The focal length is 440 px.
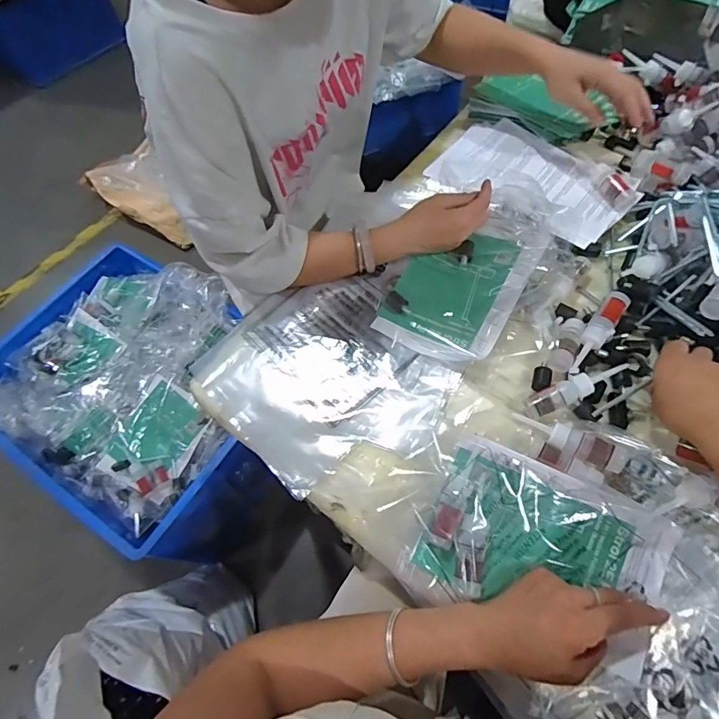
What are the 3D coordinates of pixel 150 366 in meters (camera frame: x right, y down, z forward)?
(-0.409, 0.014, 0.868)

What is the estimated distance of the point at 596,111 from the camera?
0.575 m

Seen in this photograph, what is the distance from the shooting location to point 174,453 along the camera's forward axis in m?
0.860

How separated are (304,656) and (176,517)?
49.7 centimetres

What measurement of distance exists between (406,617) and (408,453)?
0.151 meters

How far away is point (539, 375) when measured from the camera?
1.629ft

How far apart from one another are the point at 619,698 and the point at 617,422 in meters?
0.243

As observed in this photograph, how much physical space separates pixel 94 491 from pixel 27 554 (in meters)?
0.673

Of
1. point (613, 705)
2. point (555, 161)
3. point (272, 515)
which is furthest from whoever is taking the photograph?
point (272, 515)

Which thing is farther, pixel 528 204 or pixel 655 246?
pixel 528 204

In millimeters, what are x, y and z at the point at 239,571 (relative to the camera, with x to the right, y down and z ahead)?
(-297, 525, 1102)

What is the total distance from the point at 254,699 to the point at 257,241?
1.441ft

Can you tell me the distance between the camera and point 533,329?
0.515 meters

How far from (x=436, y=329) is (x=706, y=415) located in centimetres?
27.0

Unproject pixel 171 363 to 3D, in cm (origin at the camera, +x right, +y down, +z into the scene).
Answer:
(-36.7, 0.8, 87.1)

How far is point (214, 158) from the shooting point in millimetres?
436

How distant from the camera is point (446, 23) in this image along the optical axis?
2.103 ft

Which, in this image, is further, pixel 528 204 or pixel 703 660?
pixel 528 204

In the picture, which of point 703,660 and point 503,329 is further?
point 503,329

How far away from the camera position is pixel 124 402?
0.884m

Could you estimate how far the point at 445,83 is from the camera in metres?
1.352

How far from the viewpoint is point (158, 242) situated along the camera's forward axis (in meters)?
1.725

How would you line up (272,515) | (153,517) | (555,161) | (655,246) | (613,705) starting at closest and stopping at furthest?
(613,705) → (655,246) → (555,161) → (153,517) → (272,515)
